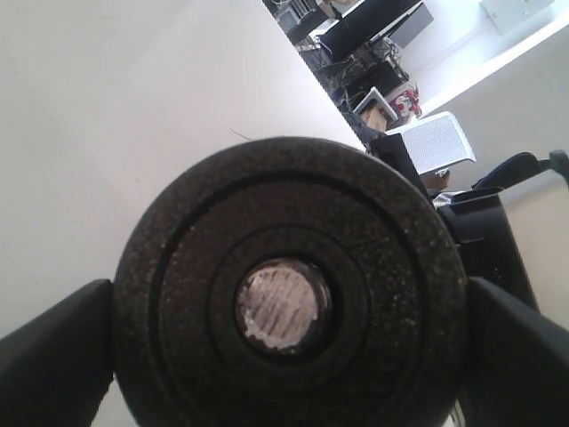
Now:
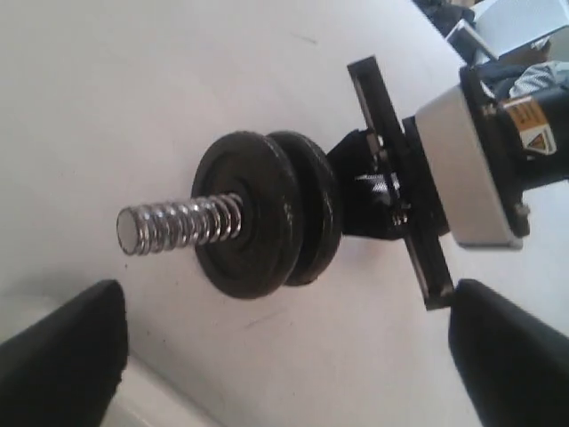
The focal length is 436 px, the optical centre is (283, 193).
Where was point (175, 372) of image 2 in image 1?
out of view
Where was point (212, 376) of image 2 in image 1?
out of view
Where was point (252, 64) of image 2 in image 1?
[181, 156]
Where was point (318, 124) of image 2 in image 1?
hidden
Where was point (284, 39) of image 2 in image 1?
[218, 135]
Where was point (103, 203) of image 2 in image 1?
out of view
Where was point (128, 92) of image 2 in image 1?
[17, 170]
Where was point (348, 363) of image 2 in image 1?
out of view
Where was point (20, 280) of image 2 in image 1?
out of view
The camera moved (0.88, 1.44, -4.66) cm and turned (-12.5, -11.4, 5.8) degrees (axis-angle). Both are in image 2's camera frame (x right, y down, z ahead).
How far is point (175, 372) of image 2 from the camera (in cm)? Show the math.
Match in image 1: out of view, so can't triangulate
Depth: about 23.8 cm
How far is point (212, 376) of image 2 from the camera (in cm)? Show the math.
Match in image 1: out of view, so can't triangulate
Depth: about 24.8 cm
